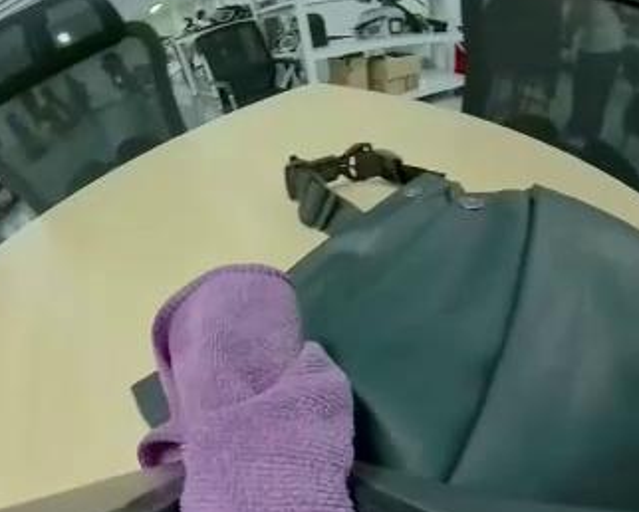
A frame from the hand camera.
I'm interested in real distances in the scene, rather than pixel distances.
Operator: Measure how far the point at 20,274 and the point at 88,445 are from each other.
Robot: 14.9 inches
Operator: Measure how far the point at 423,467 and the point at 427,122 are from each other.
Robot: 19.3 inches
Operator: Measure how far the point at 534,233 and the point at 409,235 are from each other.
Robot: 3.0 inches
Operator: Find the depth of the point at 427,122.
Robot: 18.3 inches
